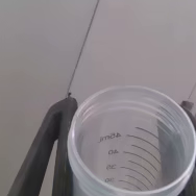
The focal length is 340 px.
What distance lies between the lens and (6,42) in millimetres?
1058

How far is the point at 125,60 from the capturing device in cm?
89.4

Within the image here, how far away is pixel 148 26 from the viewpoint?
835mm

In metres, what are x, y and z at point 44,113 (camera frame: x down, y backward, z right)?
(0.051, -1.100, -0.175)

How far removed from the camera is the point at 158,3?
81.6 cm

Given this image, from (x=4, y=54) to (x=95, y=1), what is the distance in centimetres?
33.2

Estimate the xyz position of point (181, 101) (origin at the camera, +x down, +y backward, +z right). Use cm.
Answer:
(1.0, -76.8, 18.8)

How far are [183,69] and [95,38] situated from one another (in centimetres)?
31.7

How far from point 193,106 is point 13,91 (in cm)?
59.5

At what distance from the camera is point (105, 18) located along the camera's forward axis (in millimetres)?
952

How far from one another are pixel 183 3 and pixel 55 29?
1.304 feet

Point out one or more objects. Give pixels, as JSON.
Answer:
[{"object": "clear graduated test tube", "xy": [131, 160]}]

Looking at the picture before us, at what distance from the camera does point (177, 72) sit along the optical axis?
767 mm

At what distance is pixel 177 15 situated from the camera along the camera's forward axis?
2.537 feet

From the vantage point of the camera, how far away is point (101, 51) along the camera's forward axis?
3.157 feet
